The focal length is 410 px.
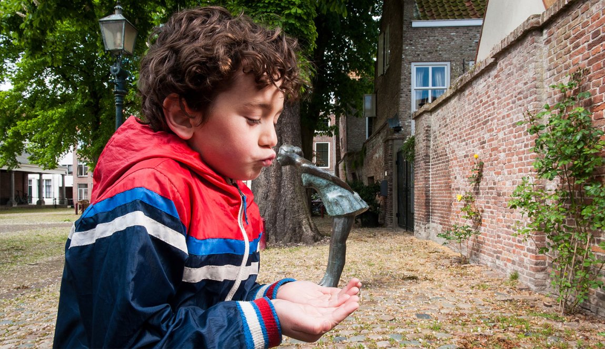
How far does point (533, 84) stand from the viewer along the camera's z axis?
547 cm

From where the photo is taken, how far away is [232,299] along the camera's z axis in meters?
1.27

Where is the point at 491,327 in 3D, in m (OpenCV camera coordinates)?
(1.87, 1.51, 4.09)

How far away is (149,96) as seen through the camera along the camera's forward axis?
50.0 inches

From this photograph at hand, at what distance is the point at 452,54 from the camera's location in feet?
50.6

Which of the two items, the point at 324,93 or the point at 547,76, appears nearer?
the point at 547,76

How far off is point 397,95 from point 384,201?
4.10 meters

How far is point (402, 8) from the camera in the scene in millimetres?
15641

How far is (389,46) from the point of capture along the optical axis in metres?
17.8

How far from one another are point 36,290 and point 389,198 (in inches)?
453

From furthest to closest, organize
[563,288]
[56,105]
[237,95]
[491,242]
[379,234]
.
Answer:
1. [56,105]
2. [379,234]
3. [491,242]
4. [563,288]
5. [237,95]

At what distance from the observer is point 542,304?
4.85 metres

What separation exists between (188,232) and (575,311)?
487 centimetres

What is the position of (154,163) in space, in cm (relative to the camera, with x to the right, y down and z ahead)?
(-38, -3, 107)

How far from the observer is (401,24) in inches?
622

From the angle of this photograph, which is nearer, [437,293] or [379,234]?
[437,293]

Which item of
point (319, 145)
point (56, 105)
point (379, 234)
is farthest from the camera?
point (319, 145)

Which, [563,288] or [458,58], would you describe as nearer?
[563,288]

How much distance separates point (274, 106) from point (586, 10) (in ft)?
15.8

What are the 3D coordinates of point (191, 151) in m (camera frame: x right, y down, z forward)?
(-0.33, -0.07, 1.21)

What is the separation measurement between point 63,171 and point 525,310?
56.0m

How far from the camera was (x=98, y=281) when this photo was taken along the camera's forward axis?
37.7 inches

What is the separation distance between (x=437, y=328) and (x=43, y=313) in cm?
468
